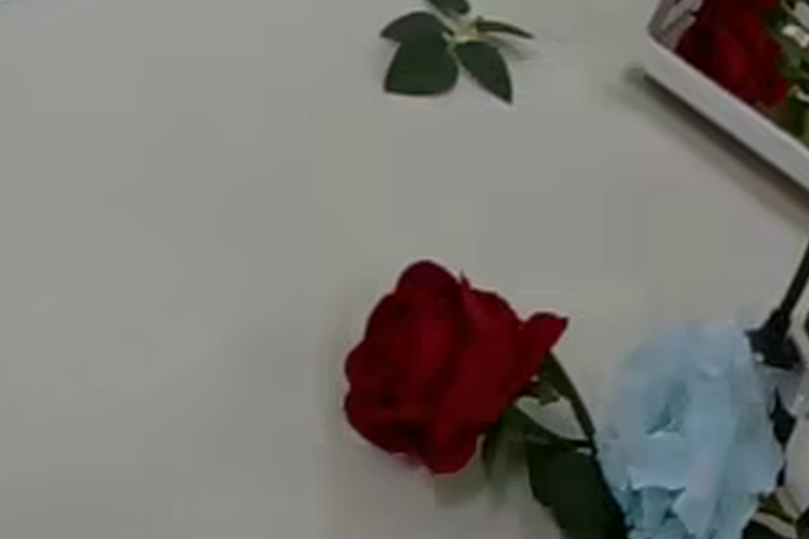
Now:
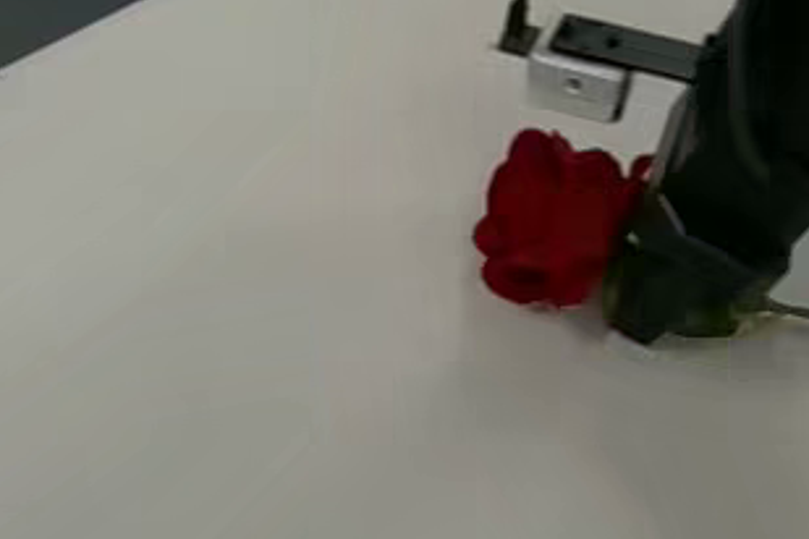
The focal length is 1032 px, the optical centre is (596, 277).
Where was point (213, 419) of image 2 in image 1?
out of view
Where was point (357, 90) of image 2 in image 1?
[216, 168]
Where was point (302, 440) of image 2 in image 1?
out of view
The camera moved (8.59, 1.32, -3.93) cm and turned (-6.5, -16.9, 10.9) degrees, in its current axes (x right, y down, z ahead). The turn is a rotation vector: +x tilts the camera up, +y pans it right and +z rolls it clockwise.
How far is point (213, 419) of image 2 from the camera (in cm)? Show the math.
Same point in image 1: out of view, so can't triangulate
Estimated depth ≈ 41.6 cm
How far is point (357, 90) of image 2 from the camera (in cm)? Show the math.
Same point in image 1: (216, 168)
Lens distortion: small
With the camera's turn undone = (216, 168) rotated by (6.5, 16.9, -10.9) degrees = (508, 101)
Disparity in x = 508 - 357 = 151 px
Pixels from centre = 508 - 596 = -88 px
Depth = (focal length * move right - pixels from centre * move ahead) / disparity = (1032 * 8.59 - (-88) * (-3.93)) / 151 = (8864.88 - 345.84) / 151 = 8519.04 / 151 = 56.4 cm
